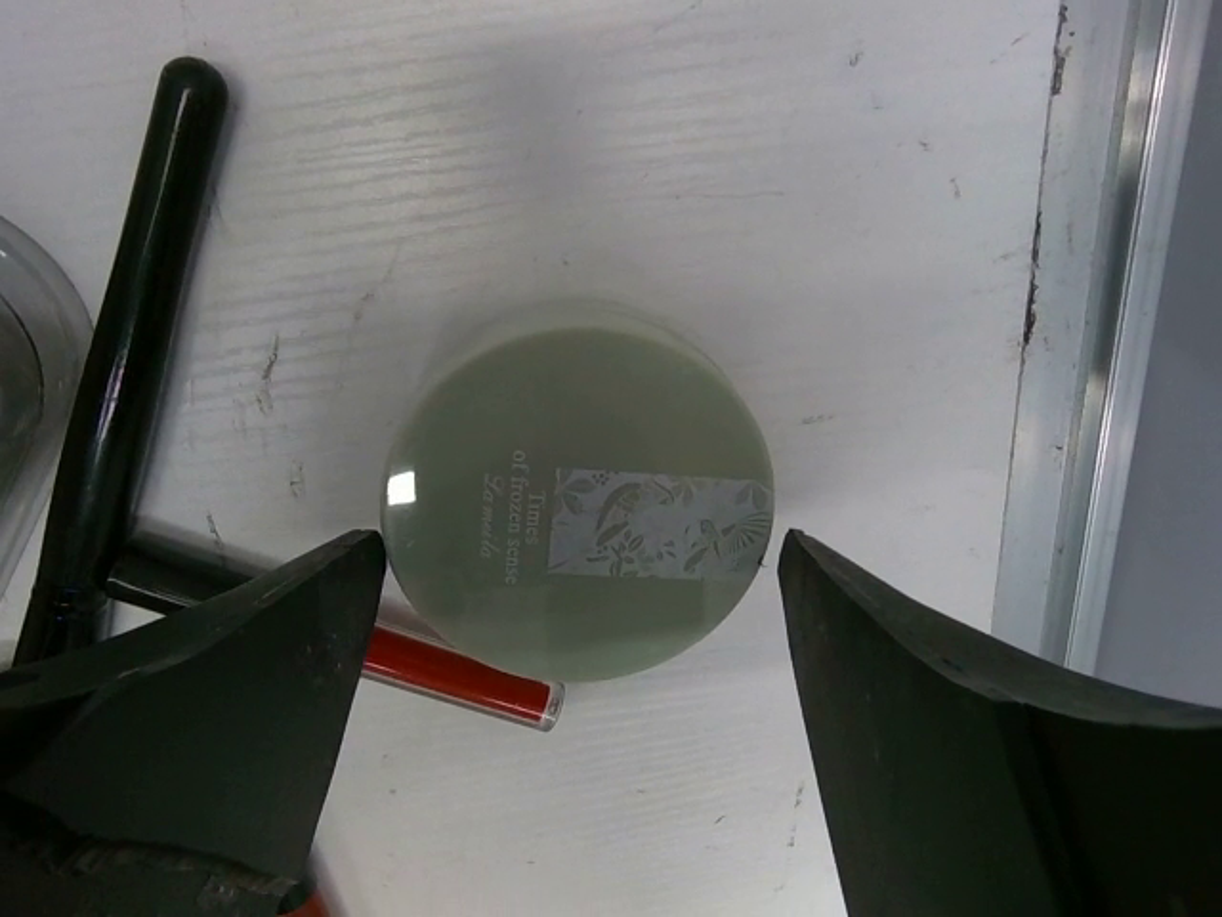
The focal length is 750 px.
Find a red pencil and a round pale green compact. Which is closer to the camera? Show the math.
Red pencil: pixel (461, 679), depth ≈ 17.6 cm
Round pale green compact: pixel (577, 488), depth ≈ 13.5 cm
Depths: 13.5 < 17.6
Closer to the camera: round pale green compact
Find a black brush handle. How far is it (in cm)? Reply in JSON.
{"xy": [125, 325], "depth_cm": 13.9}
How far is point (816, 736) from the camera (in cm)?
12.6
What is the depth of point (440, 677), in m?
0.175
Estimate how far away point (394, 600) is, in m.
0.176
